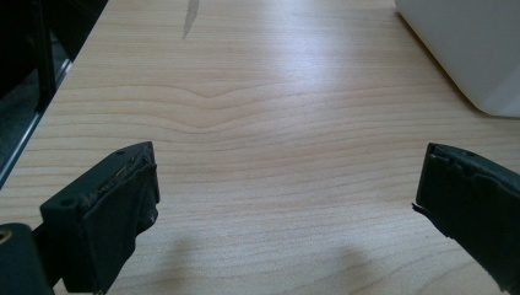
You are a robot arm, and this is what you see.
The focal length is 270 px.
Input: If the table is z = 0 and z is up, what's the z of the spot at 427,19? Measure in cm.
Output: 2.1
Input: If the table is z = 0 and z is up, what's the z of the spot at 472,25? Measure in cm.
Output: 3.8
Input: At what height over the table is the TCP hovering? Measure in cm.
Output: 2.0
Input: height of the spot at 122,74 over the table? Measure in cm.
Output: 0.0
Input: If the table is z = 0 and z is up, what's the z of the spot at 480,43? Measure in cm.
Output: 3.3
